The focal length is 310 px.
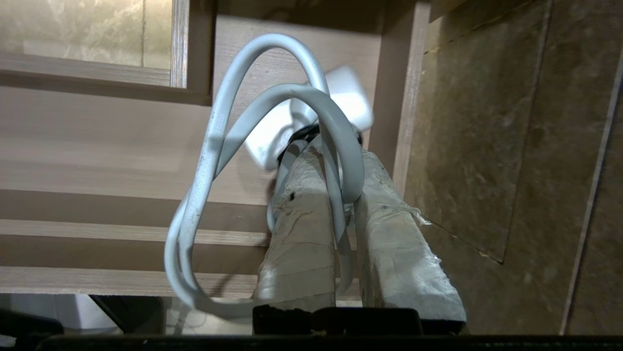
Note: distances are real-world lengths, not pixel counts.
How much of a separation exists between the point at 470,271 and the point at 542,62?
25.6cm

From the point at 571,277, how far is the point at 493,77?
0.24 meters

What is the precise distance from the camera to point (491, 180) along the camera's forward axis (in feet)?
1.22

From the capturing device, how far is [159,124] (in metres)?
0.44

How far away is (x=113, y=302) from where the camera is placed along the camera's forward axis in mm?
523

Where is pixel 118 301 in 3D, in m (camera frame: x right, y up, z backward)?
(-0.336, -0.221, -0.533)

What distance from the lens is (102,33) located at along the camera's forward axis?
625 millimetres

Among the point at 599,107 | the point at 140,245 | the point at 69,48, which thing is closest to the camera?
the point at 599,107

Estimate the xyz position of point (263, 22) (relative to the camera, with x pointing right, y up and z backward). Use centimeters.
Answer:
(-7.0, 21.5, -44.1)

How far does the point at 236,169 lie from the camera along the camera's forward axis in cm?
46.7

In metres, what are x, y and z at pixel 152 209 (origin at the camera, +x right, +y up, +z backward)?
(-0.213, -0.047, -0.412)

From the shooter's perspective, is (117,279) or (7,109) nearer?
(117,279)

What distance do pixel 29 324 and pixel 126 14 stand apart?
579mm

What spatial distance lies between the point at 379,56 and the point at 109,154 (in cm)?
41.5

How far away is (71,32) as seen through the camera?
0.62 m

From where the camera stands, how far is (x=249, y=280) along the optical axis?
0.990 ft

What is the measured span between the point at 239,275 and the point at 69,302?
1.207ft

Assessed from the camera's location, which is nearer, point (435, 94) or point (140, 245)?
point (140, 245)

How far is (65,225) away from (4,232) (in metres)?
0.05

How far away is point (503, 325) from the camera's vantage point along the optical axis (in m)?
0.33

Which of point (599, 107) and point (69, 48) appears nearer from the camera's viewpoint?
point (599, 107)

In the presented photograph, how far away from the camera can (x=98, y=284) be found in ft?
0.88

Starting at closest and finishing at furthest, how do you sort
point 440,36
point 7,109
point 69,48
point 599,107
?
point 599,107 < point 7,109 < point 440,36 < point 69,48
